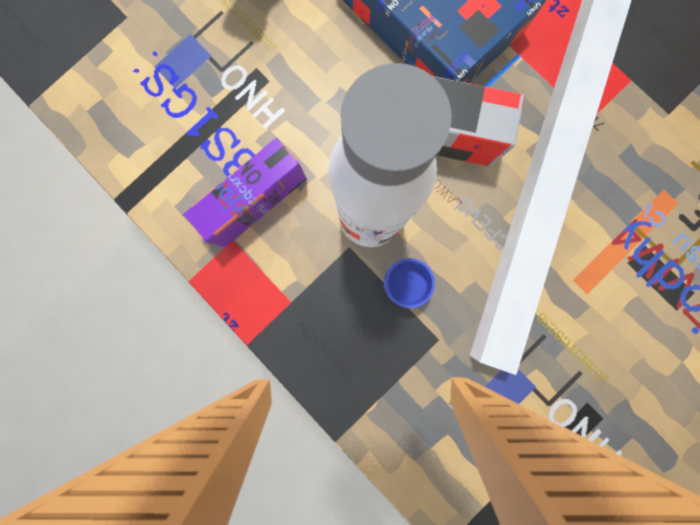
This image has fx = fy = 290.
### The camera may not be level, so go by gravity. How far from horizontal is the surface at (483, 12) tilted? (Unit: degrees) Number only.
0

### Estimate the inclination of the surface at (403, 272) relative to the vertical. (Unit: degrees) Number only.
90

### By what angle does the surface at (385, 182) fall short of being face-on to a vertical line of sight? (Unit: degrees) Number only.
87

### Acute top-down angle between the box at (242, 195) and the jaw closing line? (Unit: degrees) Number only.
39

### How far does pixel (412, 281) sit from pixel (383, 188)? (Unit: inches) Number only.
4.4

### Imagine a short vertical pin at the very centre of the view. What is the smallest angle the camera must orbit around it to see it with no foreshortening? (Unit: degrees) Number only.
86

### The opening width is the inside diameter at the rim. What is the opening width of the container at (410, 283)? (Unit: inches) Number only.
1.1

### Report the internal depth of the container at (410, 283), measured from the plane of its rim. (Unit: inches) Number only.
0.5

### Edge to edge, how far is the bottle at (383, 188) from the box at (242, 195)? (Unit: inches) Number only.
1.2

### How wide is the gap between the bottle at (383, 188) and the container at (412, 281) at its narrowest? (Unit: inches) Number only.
0.6

